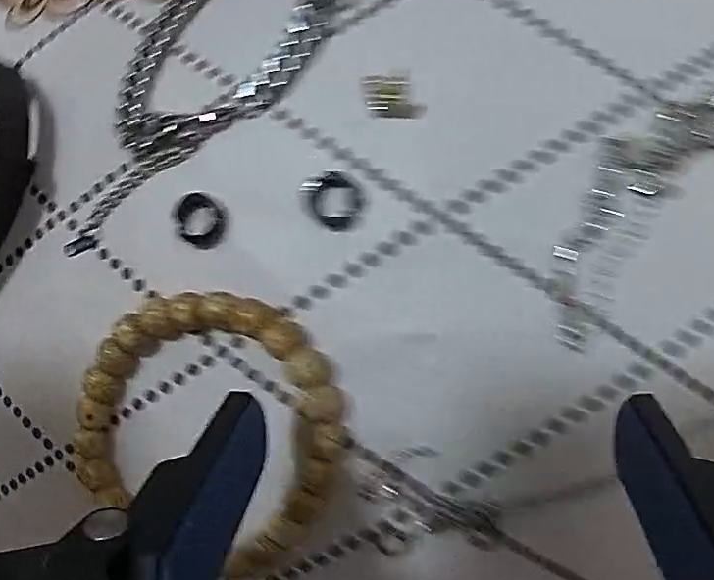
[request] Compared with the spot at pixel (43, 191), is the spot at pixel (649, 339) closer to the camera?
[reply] yes
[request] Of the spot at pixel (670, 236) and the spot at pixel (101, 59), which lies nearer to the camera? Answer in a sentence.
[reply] Of the spot at pixel (670, 236) and the spot at pixel (101, 59), the one in front from the camera's view is the spot at pixel (670, 236).
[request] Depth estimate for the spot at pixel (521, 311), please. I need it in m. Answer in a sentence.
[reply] The camera is separated from the spot at pixel (521, 311) by 0.136 meters.
